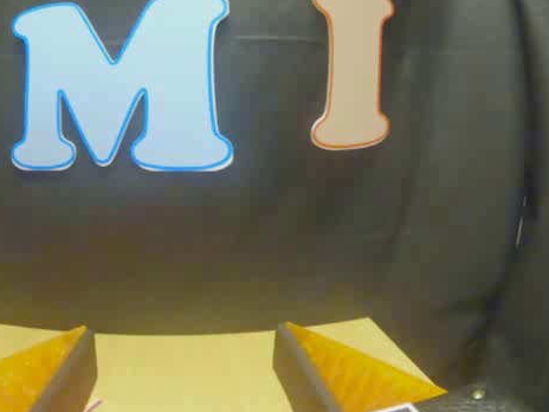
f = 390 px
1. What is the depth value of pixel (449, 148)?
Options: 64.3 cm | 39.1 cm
64.3 cm
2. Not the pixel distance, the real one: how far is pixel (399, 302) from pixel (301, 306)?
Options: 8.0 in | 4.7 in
8.0 in
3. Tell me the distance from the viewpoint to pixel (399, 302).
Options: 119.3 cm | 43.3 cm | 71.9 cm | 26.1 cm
71.9 cm
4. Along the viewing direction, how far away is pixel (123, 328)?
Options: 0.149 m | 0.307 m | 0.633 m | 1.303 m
0.633 m
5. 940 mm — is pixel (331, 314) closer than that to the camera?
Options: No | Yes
Yes
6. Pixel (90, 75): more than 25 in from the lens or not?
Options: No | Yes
No
